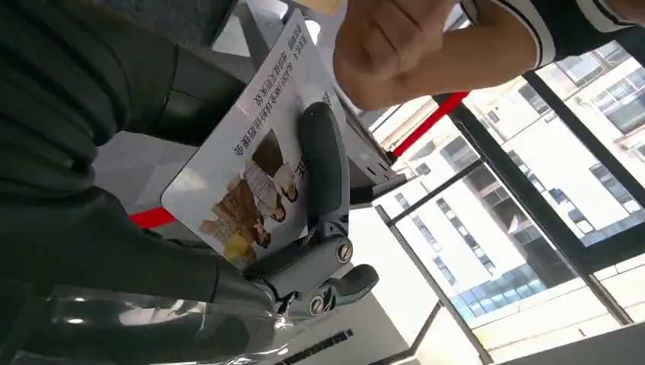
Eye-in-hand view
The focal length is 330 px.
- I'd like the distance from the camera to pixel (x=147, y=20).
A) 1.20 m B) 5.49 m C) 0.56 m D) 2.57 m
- A
